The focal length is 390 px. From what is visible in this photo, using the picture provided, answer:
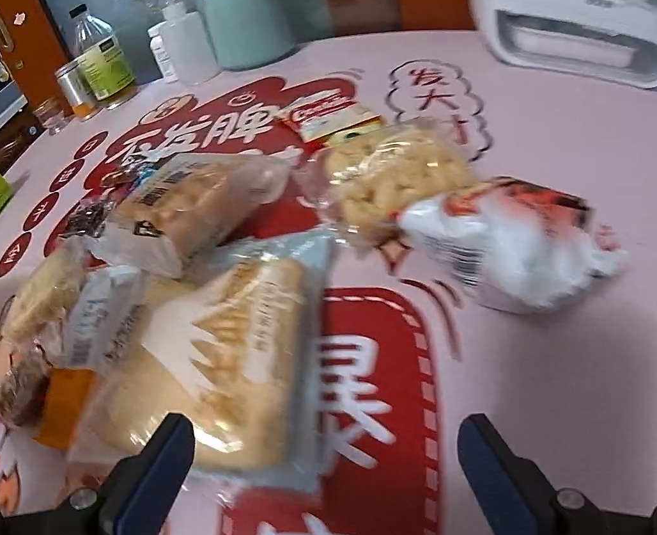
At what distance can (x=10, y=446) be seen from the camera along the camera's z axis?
0.178 meters

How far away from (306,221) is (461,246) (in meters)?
0.112

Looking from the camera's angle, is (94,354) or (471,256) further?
(94,354)

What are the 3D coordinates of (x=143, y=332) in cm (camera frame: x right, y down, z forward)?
(-9.0, 3.0, 17.3)

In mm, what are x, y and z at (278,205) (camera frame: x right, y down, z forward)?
(-35, -43, 267)

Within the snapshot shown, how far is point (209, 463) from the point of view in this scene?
0.136 m

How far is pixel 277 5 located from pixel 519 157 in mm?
382

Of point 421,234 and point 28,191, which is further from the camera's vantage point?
point 28,191

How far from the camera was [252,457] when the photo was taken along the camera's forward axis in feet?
0.445

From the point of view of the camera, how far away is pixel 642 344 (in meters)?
0.152

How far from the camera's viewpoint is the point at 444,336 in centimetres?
18.0

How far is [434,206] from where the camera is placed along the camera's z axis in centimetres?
18.2

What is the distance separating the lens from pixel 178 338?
16.5 cm

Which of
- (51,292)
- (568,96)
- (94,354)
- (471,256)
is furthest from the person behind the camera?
(568,96)

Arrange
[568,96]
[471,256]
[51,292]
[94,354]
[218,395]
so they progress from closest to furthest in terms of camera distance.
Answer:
[218,395] → [471,256] → [94,354] → [51,292] → [568,96]

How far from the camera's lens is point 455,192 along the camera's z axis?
185mm

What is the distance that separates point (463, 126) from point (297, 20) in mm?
409

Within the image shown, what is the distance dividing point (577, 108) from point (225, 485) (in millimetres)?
411

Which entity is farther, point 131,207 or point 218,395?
point 131,207

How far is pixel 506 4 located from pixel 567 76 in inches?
4.35

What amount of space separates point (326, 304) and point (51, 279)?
19.3 cm

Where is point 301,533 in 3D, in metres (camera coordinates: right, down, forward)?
(-0.011, 0.107, 0.132)

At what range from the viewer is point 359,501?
138 mm
